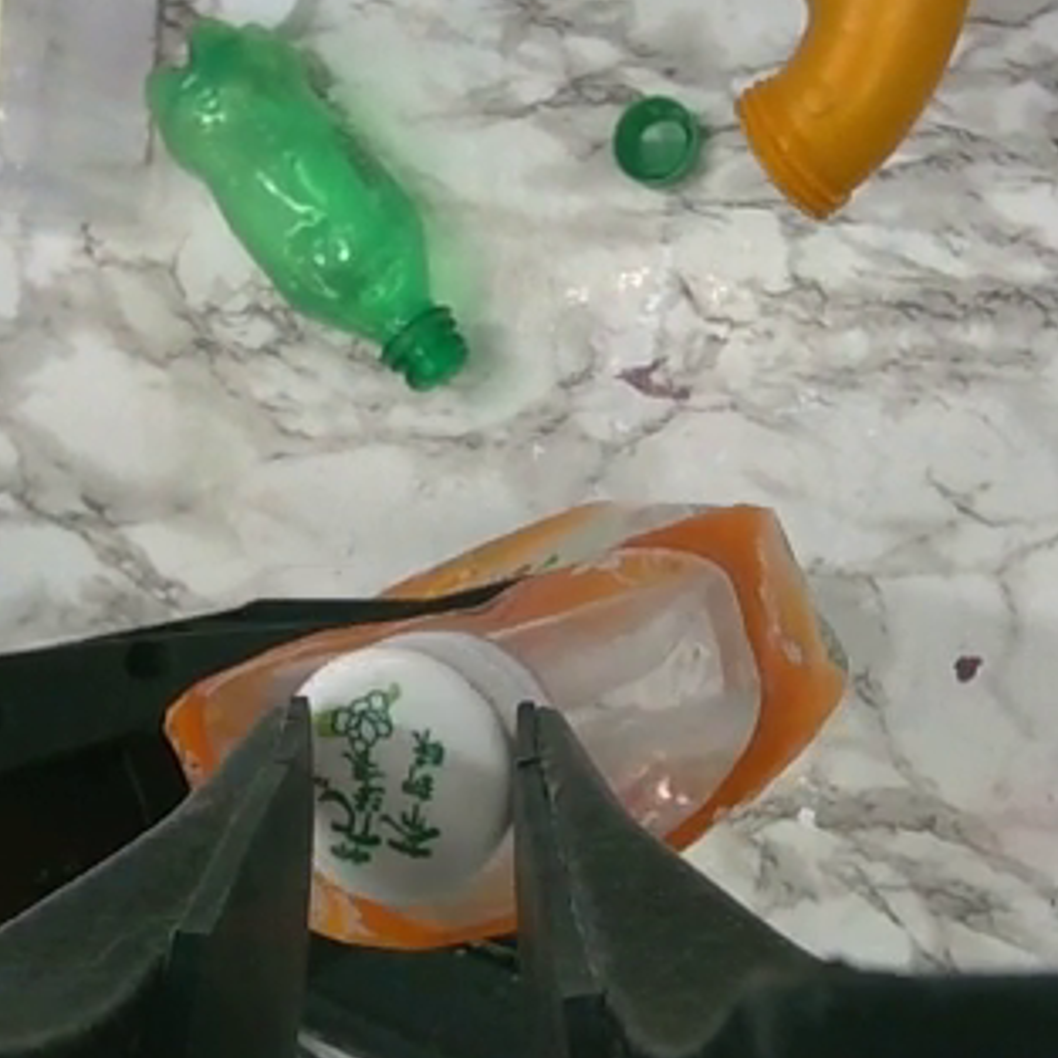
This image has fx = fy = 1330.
Suppose a caption reads 'the orange bottle at (654, 620) appears on the right side of the green bottle at (316, 207)'. Is the caption correct? Answer: yes
To swap the places of the green bottle at (316, 207) and the orange bottle at (654, 620), which way in the image must the green bottle at (316, 207) move, left or right? Answer: right
Which wording, closer to or farther from, turns 'the orange bottle at (654, 620) is ___ the lens than the green bottle at (316, 207)' into a correct statement? Answer: closer to
Using a heat-style depth colormap where near is light and far is dark, would the green bottle at (316, 207) or the orange bottle at (654, 620) be the lighter patch? Answer the green bottle at (316, 207) or the orange bottle at (654, 620). Answer: the orange bottle
